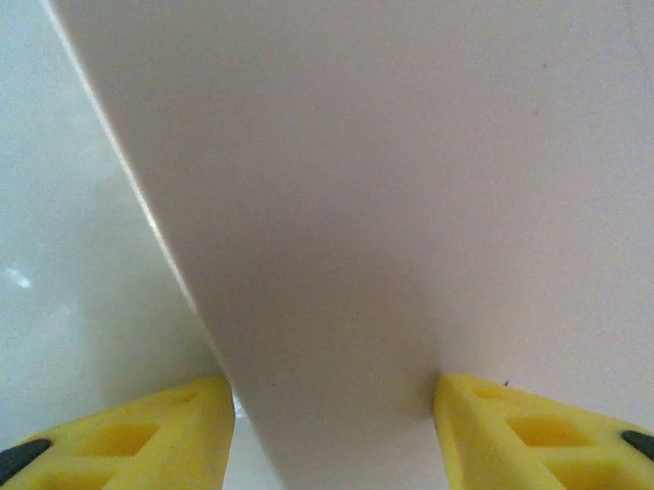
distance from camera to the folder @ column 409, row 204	8.9 cm
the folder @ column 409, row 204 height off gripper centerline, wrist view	Up by 4.1 cm
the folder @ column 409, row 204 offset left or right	Right by 1.6 cm
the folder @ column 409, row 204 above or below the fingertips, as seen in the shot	Above
